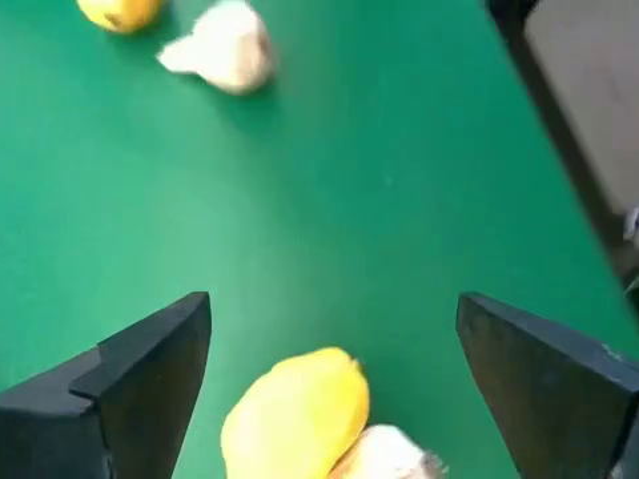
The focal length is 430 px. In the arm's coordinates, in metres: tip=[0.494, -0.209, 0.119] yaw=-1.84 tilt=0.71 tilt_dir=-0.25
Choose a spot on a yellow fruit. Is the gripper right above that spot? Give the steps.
Yellow fruit: at (293, 413)
Spot straight below the gripper: (325, 353)
Gap right in the image ≈ -0.013 m
Gap up in the image ≈ -0.023 m
Image right, in the arm's axes = (cos(yaw), sin(yaw)) = (cos(-1.84), sin(-1.84)) = (-0.266, -0.964)
Image up, in the arm's axes = (-sin(yaw), cos(yaw)) = (0.964, -0.266)
Move = gap right × image right + gap up × image up = -0.013 × (-0.266, -0.964) + (-0.023) × (0.964, -0.266) = (-0.019, 0.019) m
New position = tip + move = (0.494, -0.209) + (-0.019, 0.019) = (0.475, -0.190) m
Length of the move = √((-0.019)² + 0.019²) = 0.027 m
Lined up (within 0.02 m)? 0.027 ≥ 0.02, so no
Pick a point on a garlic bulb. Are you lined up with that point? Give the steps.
Garlic bulb: at (389, 457)
Spot straight below the gripper: (325, 353)
Gap right in the image ≈ 0.023 m
Gap up in the image ≈ -0.039 m
Image right, in the arm's axes = (cos(yaw), sin(yaw)) = (cos(-1.84), sin(-1.84)) = (-0.266, -0.964)
Image up, in the arm's axes = (-sin(yaw), cos(yaw)) = (0.964, -0.266)
Move = gap right × image right + gap up × image up = 0.023 × (-0.266, -0.964) + (-0.039) × (0.964, -0.266) = (-0.044, -0.012) m
New position = tip + move = (0.494, -0.209) + (-0.044, -0.012) = (0.450, -0.221) m
Length of the move = √((-0.044)² + (-0.012)²) = 0.046 m
Lined up (within 0.02 m)? 0.046 ≥ 0.02, so no
